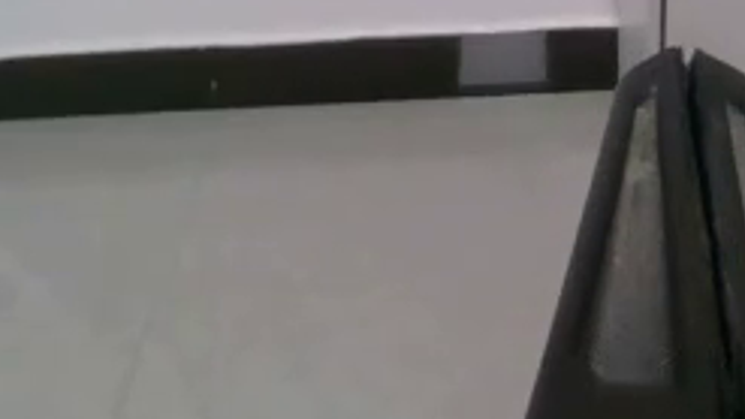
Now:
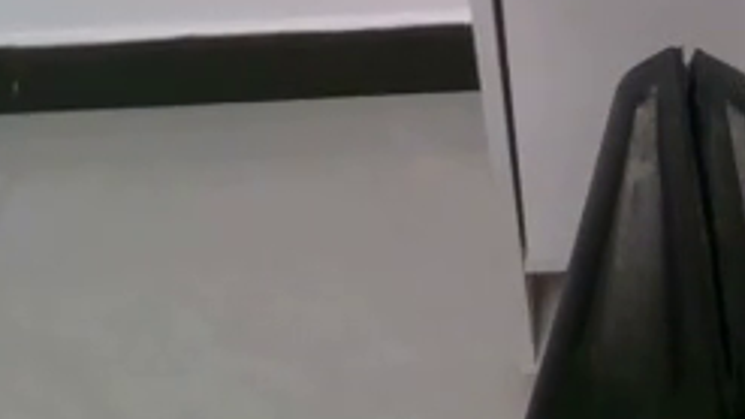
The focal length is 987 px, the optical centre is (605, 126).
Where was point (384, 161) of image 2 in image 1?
[521, 136]
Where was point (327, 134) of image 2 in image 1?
[472, 117]
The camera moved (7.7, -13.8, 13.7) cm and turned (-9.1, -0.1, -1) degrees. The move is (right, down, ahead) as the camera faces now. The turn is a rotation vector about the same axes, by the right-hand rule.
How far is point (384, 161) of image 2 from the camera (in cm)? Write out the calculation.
Match in image 1: (521, 136)
Lens distortion: small
Without the rotation = (521, 136) rotated by (9.1, 0.1, 1) degrees = (523, -23)
Disparity in y = -23 - 161 = -184 px
Pixels from centre = -23 - 126 = -149 px
Depth = (focal length × move down - pixels from centre × move ahead) / disparity = (987 × (-13.8) - (-149) × 13.7) / (-184) = (-13620.6 - (-2041.3)) / (-184) = -11579.3 / (-184) = 62.9 cm
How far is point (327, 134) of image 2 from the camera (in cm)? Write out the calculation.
Match in image 1: (472, 117)
Lens distortion: small
Without the rotation = (472, 117) rotated by (9.1, 0.1, 1) degrees = (473, -44)
Disparity in y = -44 - 134 = -178 px
Pixels from centre = -44 - 126 = -170 px
Depth = (focal length × move down - pixels from centre × move ahead) / disparity = (987 × (-13.8) - (-170) × 13.7) / (-178) = (-13620.6 - (-2329)) / (-178) = -11291.6 / (-178) = 63.4 cm
